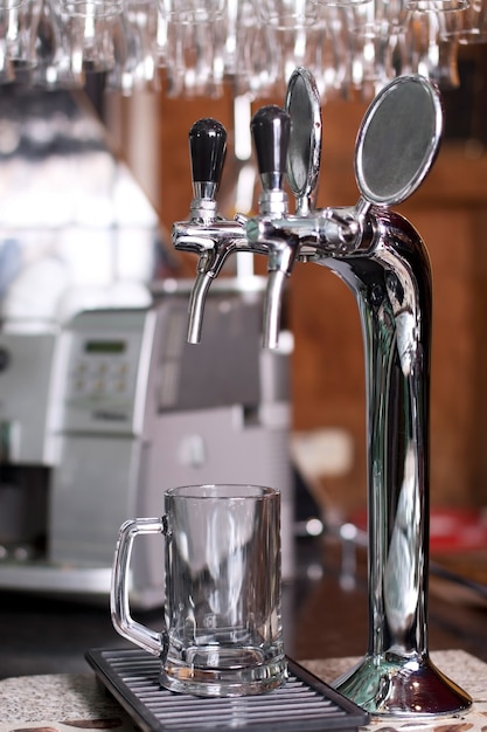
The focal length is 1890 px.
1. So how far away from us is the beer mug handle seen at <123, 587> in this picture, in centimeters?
about 141.5cm
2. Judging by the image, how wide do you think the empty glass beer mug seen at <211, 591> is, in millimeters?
about 122mm
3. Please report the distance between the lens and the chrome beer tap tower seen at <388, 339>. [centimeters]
about 143.9cm
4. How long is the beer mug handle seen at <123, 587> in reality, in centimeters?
about 9.3cm
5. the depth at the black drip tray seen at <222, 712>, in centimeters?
about 132.4cm
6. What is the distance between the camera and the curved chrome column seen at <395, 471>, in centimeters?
about 144.1cm
